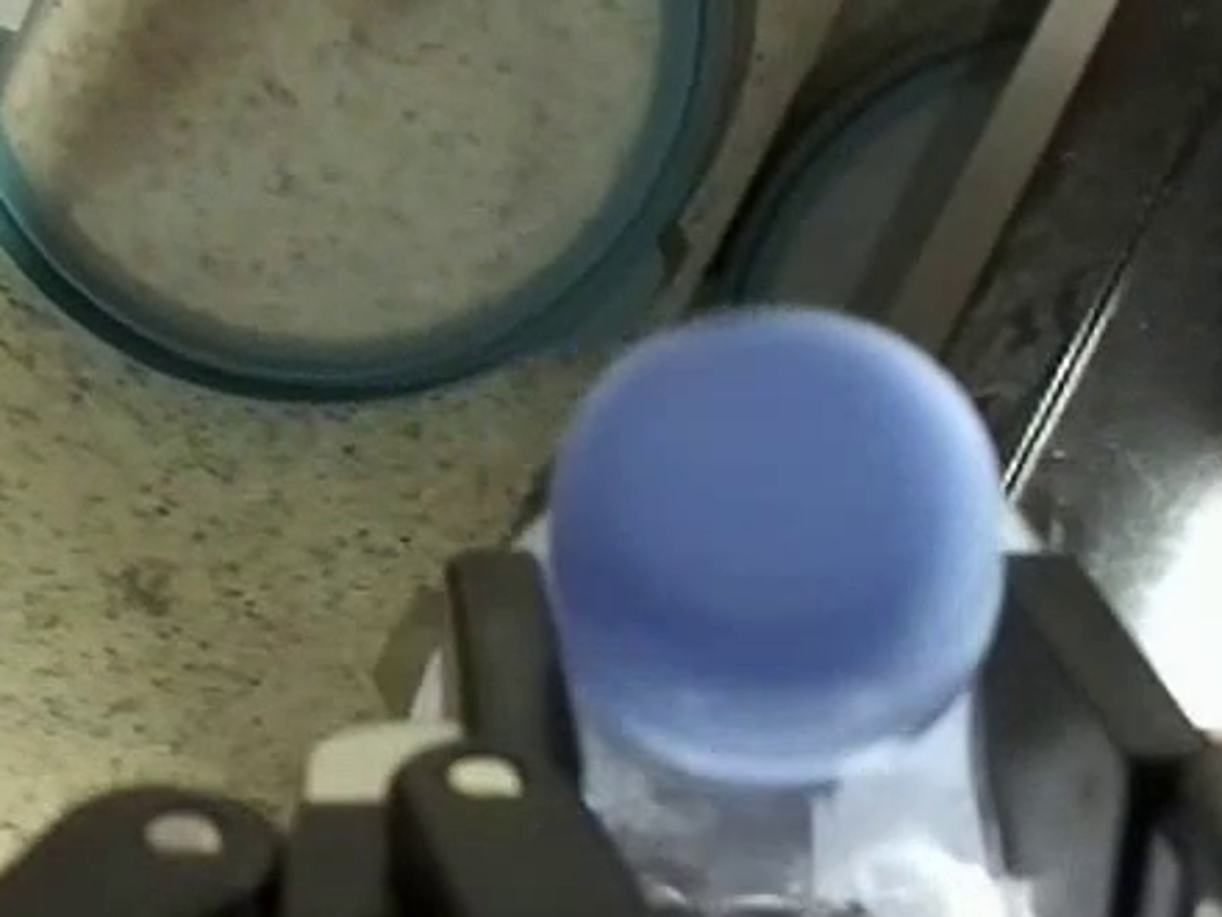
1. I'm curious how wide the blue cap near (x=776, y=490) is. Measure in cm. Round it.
Maybe 3 centimeters.
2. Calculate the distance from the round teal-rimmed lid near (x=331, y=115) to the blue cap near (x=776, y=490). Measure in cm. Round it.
Best guess: 54 centimeters.
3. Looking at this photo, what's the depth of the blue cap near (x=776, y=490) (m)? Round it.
Looks like 0.15 meters.
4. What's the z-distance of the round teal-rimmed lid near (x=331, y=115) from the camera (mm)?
I'd say 667 millimeters.
